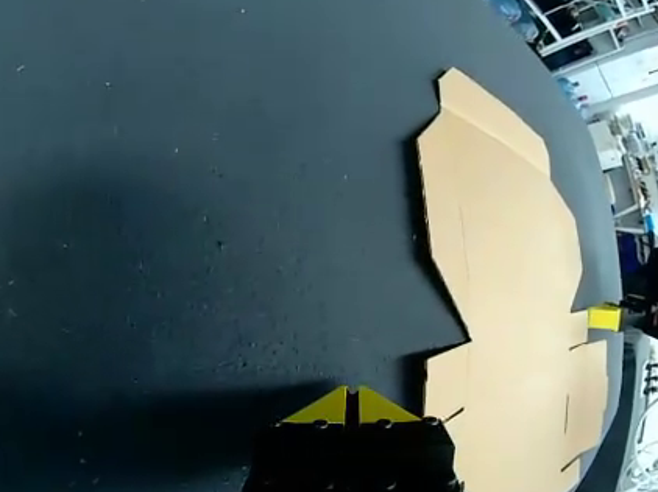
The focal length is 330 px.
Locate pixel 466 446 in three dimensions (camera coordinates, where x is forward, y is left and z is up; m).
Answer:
(0.142, -0.073, -0.107)

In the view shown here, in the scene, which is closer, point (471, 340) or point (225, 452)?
point (225, 452)

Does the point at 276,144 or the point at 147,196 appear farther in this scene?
the point at 276,144

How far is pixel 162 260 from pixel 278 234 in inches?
1.56

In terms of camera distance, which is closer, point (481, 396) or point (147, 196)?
point (147, 196)

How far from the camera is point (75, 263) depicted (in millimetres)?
74

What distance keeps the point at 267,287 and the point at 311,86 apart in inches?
3.42

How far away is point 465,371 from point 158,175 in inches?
6.30

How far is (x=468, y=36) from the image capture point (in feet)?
0.798

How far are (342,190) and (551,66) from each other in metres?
3.914

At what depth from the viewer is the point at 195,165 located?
0.099m

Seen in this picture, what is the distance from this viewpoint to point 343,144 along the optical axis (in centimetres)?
13.4

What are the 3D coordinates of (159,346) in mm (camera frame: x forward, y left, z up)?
(83, 49, -28)

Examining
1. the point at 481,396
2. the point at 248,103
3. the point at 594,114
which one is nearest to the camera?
the point at 248,103

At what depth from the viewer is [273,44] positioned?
0.124 metres

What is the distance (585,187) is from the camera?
38.4 centimetres

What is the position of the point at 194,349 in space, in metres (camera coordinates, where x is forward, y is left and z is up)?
(0.088, 0.040, -0.030)

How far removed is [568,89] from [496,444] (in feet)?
12.497

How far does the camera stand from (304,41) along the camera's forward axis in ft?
0.440

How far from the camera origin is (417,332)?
136mm

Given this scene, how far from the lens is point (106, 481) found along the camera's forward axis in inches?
2.44

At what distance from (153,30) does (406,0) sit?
192 mm

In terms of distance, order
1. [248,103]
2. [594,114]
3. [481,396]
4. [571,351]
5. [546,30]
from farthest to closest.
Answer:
[594,114], [546,30], [571,351], [481,396], [248,103]
